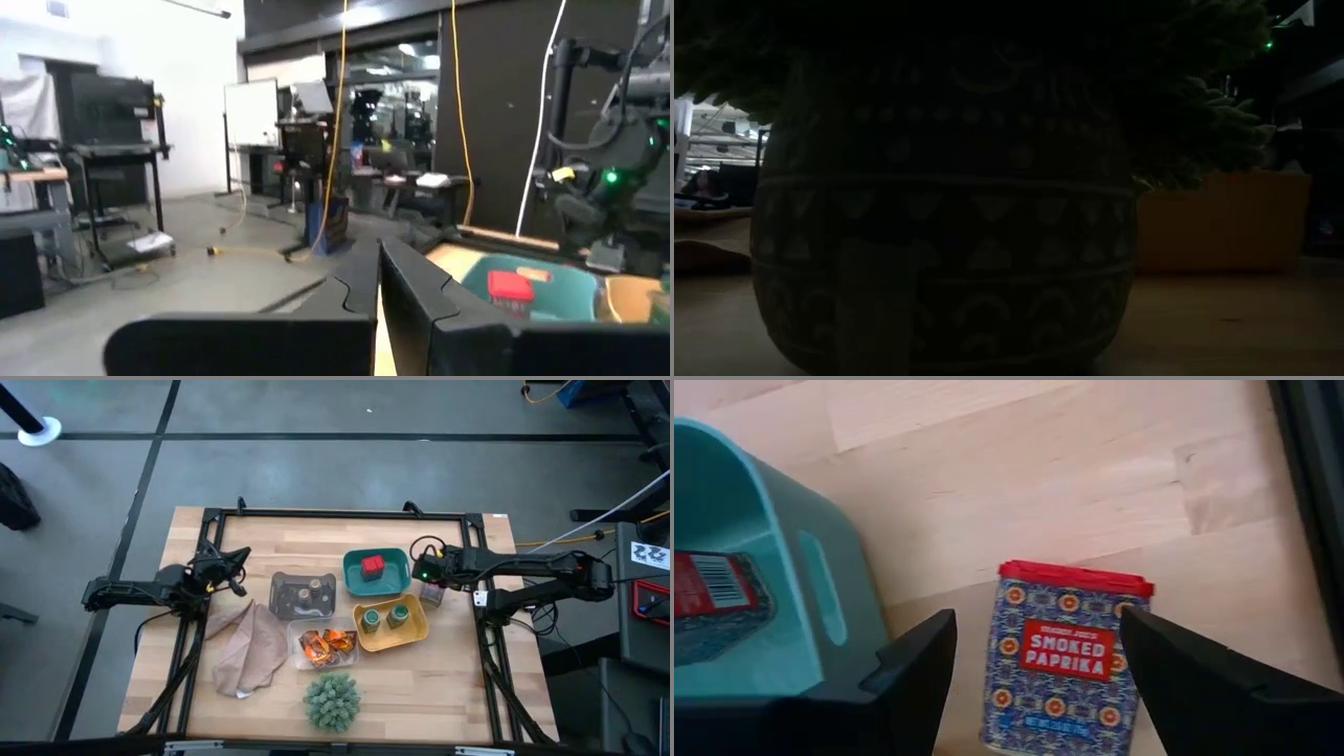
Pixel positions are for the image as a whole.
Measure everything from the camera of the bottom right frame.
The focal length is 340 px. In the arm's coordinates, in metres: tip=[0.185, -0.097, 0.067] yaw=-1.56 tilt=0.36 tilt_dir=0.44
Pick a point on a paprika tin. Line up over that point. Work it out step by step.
Paprika tin: pixel (1065, 658)
Spot straight below the gripper: (1044, 610)
Gap right in the image ≈ 0.009 m
Gap up in the image ≈ -0.020 m
Image right, in the arm's axes = (cos(yaw), sin(yaw)) = (cos(-1.56), sin(-1.56)) = (0.011, -1.000)
Image up, in the arm's axes = (-sin(yaw), cos(yaw)) = (1.000, 0.011)
Move = gap right × image right + gap up × image up = 0.009 × (0.011, -1.000) + (-0.020) × (1.000, 0.011) = (-0.020, -0.009) m
Target = tip + move = (0.185, -0.097) + (-0.020, -0.009) = (0.165, -0.106) m
Length of the move = √((-0.020)² + (-0.009)²) = 0.022 m
Lined up already (within 0.02 m)? 0.022 ≥ 0.02, so no
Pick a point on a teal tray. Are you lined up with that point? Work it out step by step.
Teal tray: pixel (800, 589)
Spot straight below the gripper: (1044, 610)
Gap right in the image ≈ -0.084 m
Gap up in the image ≈ 0.011 m
Image right, in the arm's axes = (cos(yaw), sin(yaw)) = (cos(-1.56), sin(-1.56)) = (0.011, -1.000)
Image up, in the arm's axes = (-sin(yaw), cos(yaw)) = (1.000, 0.011)
Move = gap right × image right + gap up × image up = -0.084 × (0.011, -1.000) + 0.011 × (1.000, 0.011) = (0.010, 0.084) m
Target = tip + move = (0.185, -0.097) + (0.010, 0.084) = (0.195, -0.013) m
Length of the move = √(0.010² + 0.084²) = 0.085 m
Lined up (within 0.02 m)? 0.085 ≥ 0.02, so no
